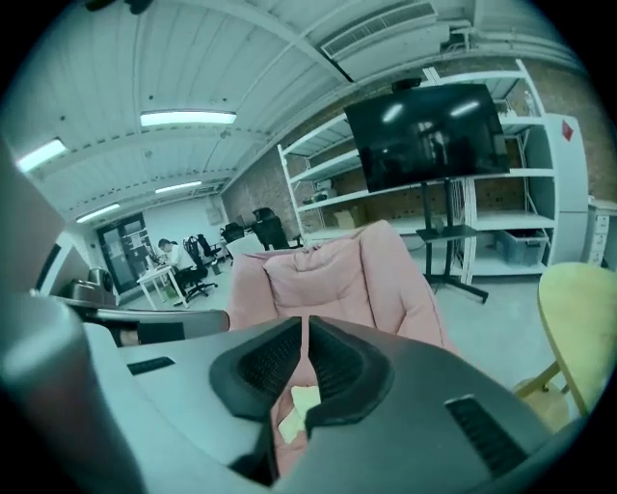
What's the range from the camera to the armchair at (337, 275)? I'd say 0.49 metres.
Can you tell how far point (199, 159) is from the camera? 2.76 metres or so.
Let me know the depth of point (222, 279). I'd say 2.99 metres.
How far does the camera sit from point (230, 222)? I'd estimate 5.42 metres.
how much deeper in the frame is point (200, 265) than point (404, 218) I'd say 0.71 metres.
Which is at less depth: point (308, 155) or point (196, 177)? Point (308, 155) is closest.
Not the pixel distance, the real one: how far is the armchair at (337, 275) from point (199, 159)? That's roughly 4.16 metres.
Judging from the image, how far is point (222, 279) from point (308, 155)? I get 3.09 metres.
